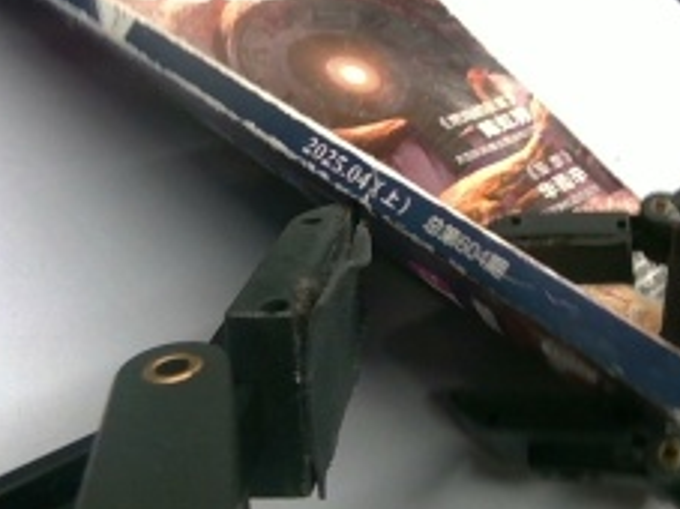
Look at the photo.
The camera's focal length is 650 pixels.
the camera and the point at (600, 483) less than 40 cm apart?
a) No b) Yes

b

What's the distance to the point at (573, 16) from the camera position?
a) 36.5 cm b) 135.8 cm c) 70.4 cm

a

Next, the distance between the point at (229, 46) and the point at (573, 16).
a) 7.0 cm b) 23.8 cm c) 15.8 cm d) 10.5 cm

b

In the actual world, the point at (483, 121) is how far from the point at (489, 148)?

1.4 cm

